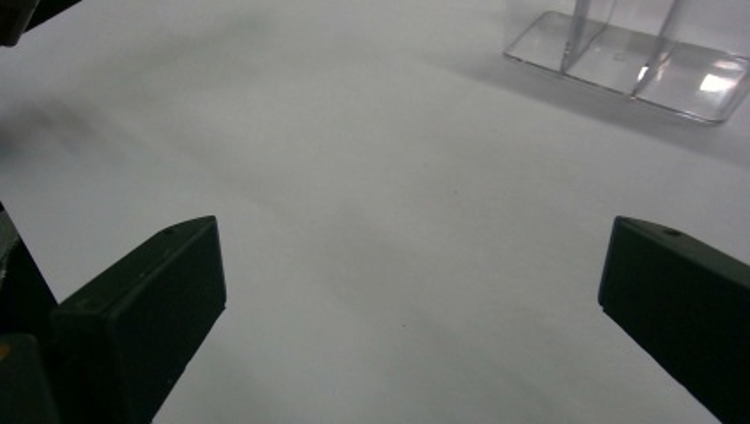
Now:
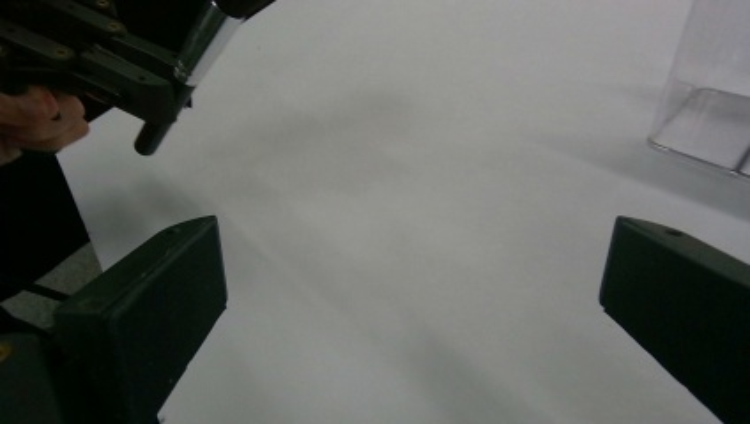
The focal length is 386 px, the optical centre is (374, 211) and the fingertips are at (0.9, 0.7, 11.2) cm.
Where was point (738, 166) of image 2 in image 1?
[562, 69]
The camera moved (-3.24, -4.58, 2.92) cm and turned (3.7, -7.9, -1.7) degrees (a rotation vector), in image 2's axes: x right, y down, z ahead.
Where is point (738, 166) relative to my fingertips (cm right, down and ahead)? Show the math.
Same point in image 1: (562, 69)
Lens distortion: small
With the camera's turn undone = (562, 69) rotated by (-3.7, 7.9, 1.7) degrees = (632, 93)
Shift in x = 632 - 738 = -106 px
Pixels from centre = 632 - 374 = 258 px
Depth = (focal length * move right - pixels from centre * move ahead) / shift = (386 * (-3.24) - 258 * 2.92) / (-106) = (-1250.64 - 753.36) / (-106) = -2004 / (-106) = 18.9 cm
Right of the camera: about 18.0 cm
Down from the camera: about -2.2 cm
Offset = (right, down, depth) - fingertips = (18.0, -2.2, 18.9) - (0.9, 0.7, 11.2) = (17.1, -2.9, 7.7) cm
Between the fingers? no
